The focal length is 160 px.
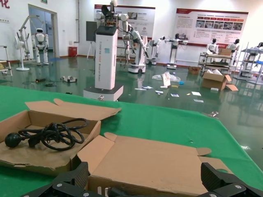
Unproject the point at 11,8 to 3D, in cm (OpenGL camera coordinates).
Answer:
(-334.2, 251.4, -441.5)

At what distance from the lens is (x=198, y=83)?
16.001ft

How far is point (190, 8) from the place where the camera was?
599.4cm

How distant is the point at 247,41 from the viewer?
5.789 meters

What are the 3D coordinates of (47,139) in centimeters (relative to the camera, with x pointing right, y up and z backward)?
(-22.1, -10.5, -41.8)

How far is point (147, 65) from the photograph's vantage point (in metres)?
7.098

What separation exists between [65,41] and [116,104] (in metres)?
6.638

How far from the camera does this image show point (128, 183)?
0.281m

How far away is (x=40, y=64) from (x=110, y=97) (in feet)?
13.743

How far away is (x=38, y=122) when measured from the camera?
0.521 metres

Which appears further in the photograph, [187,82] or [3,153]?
[187,82]

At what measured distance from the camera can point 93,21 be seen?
652.9cm

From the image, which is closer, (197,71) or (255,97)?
(255,97)

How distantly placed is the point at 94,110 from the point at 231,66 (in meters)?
6.450

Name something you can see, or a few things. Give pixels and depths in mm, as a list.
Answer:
- lid (156, 164): 366 mm

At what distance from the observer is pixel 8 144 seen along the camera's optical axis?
0.404 metres

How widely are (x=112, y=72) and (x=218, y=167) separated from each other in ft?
7.784

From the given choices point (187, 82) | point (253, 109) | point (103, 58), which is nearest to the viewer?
point (103, 58)
